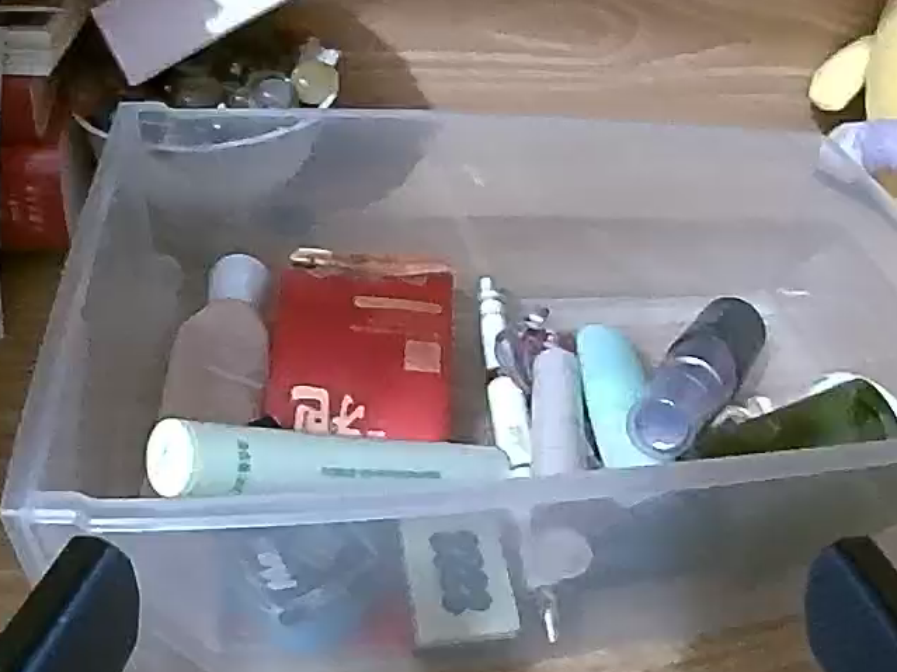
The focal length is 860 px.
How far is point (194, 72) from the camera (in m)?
0.303
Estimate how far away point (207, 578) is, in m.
0.151
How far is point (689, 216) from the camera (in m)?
0.319
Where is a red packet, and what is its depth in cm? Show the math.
Pixel: (362, 355)
Edge pixels: (270, 338), (454, 351)
Apparent size = √((454 - 270)² + (351 - 338)²) = 184 px
Physical size ≈ 5.6 cm
Distance from the camera = focal length × physical size / apparent size = 860 × 5.6 / 184 = 26.2 cm
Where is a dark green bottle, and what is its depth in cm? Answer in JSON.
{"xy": [812, 420], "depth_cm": 21.2}
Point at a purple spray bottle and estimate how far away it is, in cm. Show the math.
Pixel: (699, 368)
Edge pixels: (665, 350), (732, 404)
Apparent size = √((732 - 665)² + (404 - 350)²) = 86 px
Physical size ≈ 2.5 cm
Distance from the camera = focal length × physical size / apparent size = 860 × 2.5 / 86 = 25.0 cm
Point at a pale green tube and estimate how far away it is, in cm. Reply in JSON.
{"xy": [319, 459], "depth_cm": 18.1}
